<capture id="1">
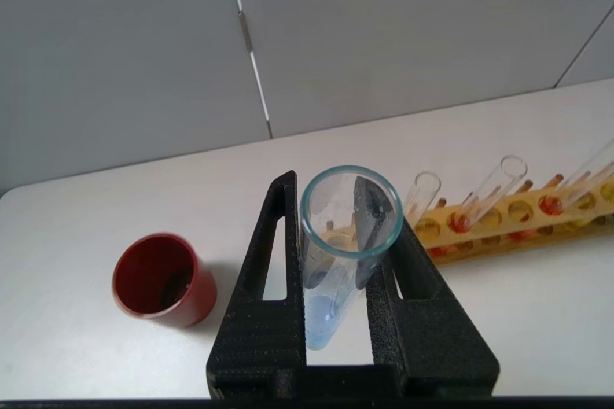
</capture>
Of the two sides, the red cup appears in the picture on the left.
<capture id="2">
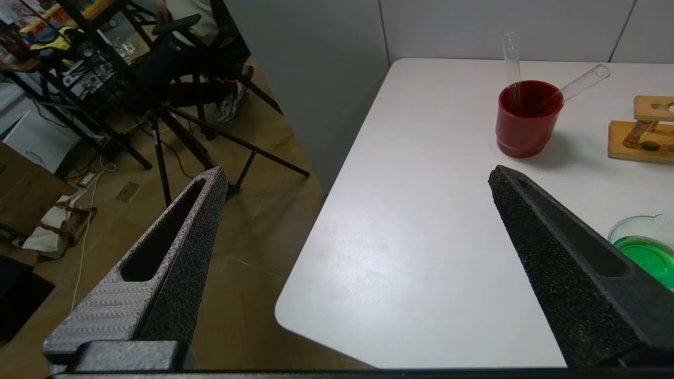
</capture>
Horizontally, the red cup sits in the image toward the right.
